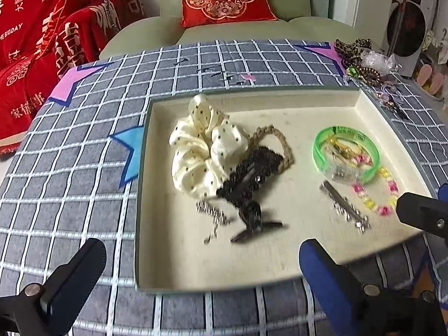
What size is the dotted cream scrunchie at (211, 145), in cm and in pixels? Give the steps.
Actual span: about 8.6 cm
Opposite edges: (175, 187), (226, 114)
Apparent span = sqrt((226 - 175)^2 + (187 - 114)^2) = 89 px
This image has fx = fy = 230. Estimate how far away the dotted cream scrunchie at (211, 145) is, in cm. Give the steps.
Depth = focal length * actual span / apparent span = 230 * 8.6 / 89 = 22.2 cm
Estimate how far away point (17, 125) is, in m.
0.912
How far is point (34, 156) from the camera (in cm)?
27.7
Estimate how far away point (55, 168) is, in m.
0.258
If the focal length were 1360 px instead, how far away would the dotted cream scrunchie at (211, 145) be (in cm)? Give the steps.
Depth = focal length * actual span / apparent span = 1360 * 8.6 / 89 = 131.4 cm
